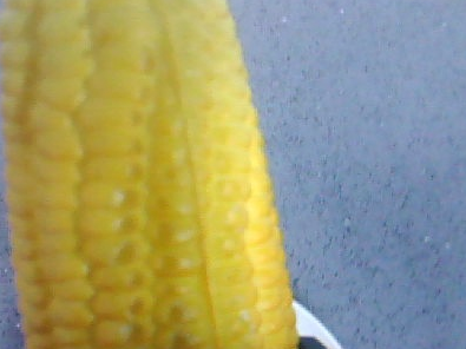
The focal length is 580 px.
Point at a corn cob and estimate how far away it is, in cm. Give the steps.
Position in the image: (149, 255)
Edges: (16, 276), (280, 239)
Apparent span = √((280 - 16)² + (276 - 239)²) = 267 px
Actual span ≈ 4.4 cm
Distance from the camera = focal length · actual span / apparent span = 580 · 4.4 / 267 = 9.6 cm
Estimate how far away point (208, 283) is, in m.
0.090
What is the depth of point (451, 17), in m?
0.461
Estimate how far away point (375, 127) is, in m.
0.425
